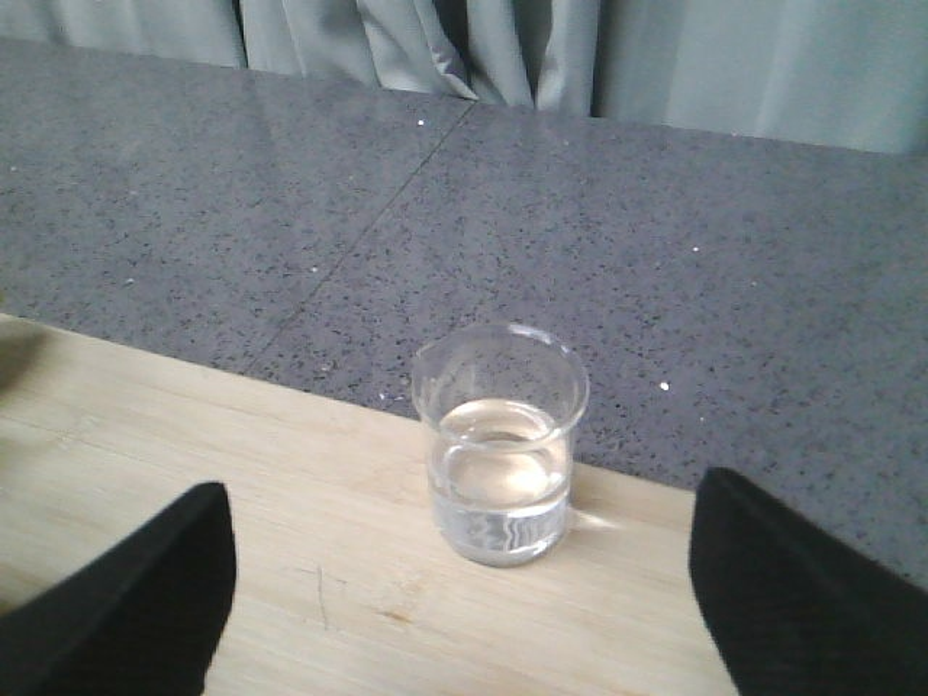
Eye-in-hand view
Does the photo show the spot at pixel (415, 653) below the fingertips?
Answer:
Yes.
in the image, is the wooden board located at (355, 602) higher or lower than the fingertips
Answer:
In the image, the wooden board located at (355, 602) appears lower than the fingertips.
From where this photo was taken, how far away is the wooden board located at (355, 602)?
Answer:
The z-distance from the camera to the wooden board is 211 millimeters.
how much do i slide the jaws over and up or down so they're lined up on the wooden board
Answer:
The planar move that aligns the end effector with the wooden board is 33 millimeters to the left and 78 millimeters down.
